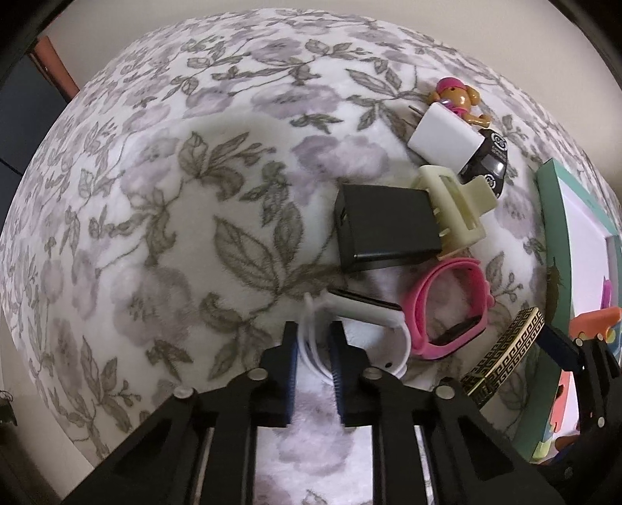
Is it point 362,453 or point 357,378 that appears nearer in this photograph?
point 357,378

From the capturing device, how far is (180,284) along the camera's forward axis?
0.433 ft

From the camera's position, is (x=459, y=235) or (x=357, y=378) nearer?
(x=357, y=378)

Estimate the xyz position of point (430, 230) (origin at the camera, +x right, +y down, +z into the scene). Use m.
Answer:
(0.062, -0.012, 0.114)

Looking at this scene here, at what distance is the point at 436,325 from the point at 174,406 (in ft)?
0.450

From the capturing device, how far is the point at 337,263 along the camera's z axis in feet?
0.444

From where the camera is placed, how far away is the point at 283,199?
0.146 m

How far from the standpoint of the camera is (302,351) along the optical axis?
113 millimetres

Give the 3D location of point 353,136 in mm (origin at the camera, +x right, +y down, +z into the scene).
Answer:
(31, -85, 160)

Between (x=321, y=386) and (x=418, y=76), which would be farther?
(x=418, y=76)

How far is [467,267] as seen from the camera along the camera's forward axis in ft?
0.409

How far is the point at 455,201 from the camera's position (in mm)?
124

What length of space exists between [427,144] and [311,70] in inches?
5.41

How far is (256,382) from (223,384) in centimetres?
6.3

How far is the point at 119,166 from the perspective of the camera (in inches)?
6.31

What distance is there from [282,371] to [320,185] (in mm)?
111

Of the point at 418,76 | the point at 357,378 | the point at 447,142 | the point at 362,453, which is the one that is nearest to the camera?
the point at 357,378

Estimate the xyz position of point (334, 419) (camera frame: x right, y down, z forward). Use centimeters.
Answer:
(1.3, 9.3, 11.1)

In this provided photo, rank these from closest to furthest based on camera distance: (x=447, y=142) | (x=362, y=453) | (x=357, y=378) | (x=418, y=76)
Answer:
(x=357, y=378) < (x=362, y=453) < (x=447, y=142) < (x=418, y=76)

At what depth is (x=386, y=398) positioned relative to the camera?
0.062 metres

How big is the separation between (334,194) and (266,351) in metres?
0.100

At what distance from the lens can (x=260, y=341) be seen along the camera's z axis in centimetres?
12.4

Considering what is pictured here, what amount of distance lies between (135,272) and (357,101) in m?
0.216
